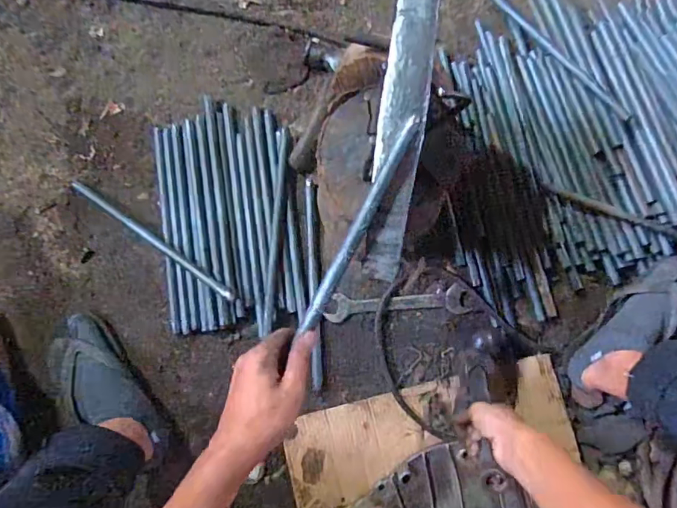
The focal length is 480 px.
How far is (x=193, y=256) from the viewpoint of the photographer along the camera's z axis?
768mm

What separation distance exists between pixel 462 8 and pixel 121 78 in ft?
1.97

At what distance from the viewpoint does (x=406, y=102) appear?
45.6cm

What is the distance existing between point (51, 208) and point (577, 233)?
33.22 inches

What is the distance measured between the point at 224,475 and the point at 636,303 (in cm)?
63.9

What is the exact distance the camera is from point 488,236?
0.76 m

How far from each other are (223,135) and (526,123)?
492 millimetres

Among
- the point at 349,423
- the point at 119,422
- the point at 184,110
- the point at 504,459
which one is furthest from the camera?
the point at 184,110

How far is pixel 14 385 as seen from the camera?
2.426 ft

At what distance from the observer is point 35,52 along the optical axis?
853 millimetres

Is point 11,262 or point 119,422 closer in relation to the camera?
point 119,422

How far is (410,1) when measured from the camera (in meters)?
0.45

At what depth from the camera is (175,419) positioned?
743 millimetres

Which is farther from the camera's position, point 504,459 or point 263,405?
point 504,459

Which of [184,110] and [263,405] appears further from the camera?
[184,110]

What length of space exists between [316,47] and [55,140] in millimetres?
453

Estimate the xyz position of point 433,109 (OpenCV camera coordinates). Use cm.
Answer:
(15.9, -23.6, 77.7)

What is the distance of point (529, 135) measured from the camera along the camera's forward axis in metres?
0.74

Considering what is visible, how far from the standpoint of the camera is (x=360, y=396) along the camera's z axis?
0.75 metres

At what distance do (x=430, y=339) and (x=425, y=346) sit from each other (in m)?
0.01

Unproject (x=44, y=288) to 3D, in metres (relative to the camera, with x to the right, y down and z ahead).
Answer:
(-0.451, 0.054, 0.783)

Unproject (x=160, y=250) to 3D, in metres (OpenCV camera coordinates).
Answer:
(-0.273, -0.004, 0.772)

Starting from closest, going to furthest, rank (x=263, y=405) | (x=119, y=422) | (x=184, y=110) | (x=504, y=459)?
1. (x=263, y=405)
2. (x=504, y=459)
3. (x=119, y=422)
4. (x=184, y=110)
